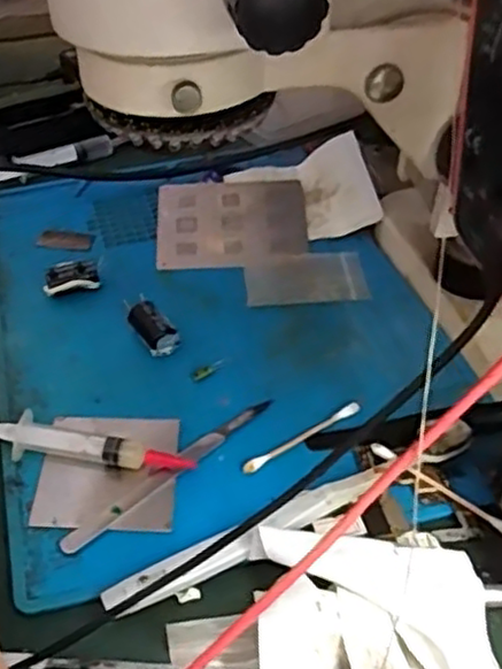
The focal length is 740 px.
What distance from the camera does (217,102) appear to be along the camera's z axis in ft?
1.003

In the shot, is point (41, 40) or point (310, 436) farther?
point (41, 40)

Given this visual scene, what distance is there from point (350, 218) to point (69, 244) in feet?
0.622

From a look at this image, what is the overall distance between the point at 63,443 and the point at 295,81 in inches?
7.83

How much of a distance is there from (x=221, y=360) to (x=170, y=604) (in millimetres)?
146

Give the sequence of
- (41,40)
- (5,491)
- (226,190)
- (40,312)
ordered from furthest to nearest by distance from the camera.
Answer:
(41,40), (226,190), (40,312), (5,491)

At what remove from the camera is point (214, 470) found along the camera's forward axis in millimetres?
360

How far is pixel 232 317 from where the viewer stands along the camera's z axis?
1.450ft

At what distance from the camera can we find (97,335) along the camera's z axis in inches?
16.96

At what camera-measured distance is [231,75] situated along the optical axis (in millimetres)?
300

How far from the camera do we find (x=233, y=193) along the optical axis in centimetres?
52.1

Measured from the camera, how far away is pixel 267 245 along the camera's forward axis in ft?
1.608

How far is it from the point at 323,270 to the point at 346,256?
0.022 metres

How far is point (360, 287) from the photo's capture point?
46.4cm

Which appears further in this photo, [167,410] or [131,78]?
[167,410]

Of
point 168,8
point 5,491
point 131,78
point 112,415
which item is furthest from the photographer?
point 112,415

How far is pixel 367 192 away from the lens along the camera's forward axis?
49.8cm

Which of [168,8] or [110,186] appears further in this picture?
[110,186]

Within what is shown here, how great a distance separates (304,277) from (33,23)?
50.0cm

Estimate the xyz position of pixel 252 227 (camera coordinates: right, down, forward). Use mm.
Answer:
(-2, -72, 501)

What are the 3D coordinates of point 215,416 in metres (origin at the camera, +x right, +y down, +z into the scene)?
(-0.020, 0.043, 0.387)

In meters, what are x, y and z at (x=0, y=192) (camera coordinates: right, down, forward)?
(-0.194, -0.110, 0.549)

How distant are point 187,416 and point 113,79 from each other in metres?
0.174
